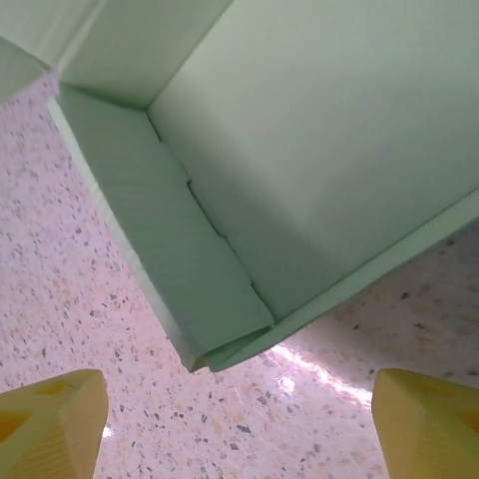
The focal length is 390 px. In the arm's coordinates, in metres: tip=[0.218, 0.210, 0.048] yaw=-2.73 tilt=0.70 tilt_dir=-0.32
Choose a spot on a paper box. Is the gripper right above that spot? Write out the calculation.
Paper box: at (272, 155)
Spot straight below the gripper: (301, 350)
Error right in the picture ≈ -0.009 m
Error up in the picture ≈ 0.064 m
Picture right, in the arm's axes = (cos(yaw), sin(yaw)) = (cos(-2.73), sin(-2.73)) = (-0.916, -0.400)
Picture up, in the arm's axes = (-sin(yaw), cos(yaw)) = (0.400, -0.916)
Move = error right · picture right + error up · picture up = -0.009 · (-0.916, -0.400) + 0.064 · (0.400, -0.916) = (0.034, -0.055) m
Goal = tip + move = (0.218, 0.210) + (0.034, -0.055) = (0.252, 0.155) m
Distance to move = √(0.034² + (-0.055)²) = 0.065 m
Lined up (within 0.02 m)? 0.065 ≥ 0.02, so no
